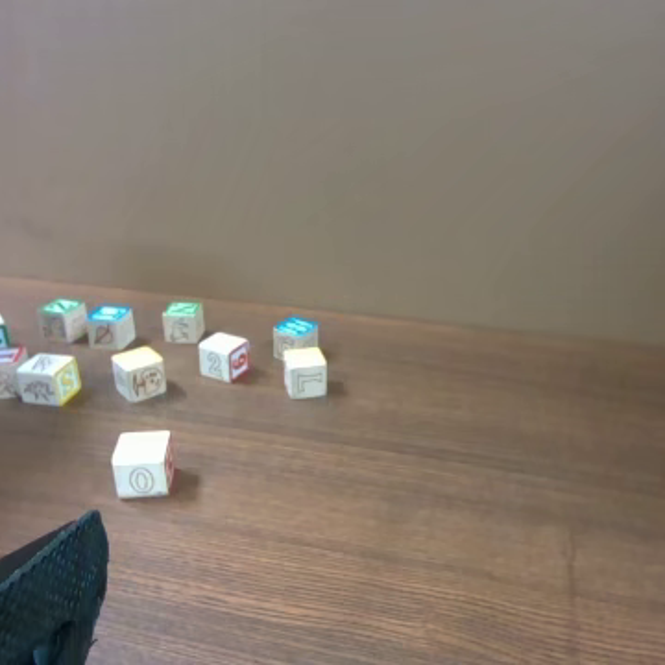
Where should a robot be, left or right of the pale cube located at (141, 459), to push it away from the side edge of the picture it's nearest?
Left
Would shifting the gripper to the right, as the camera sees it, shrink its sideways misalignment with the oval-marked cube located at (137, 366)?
No
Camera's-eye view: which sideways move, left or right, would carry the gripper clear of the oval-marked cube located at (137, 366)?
Right
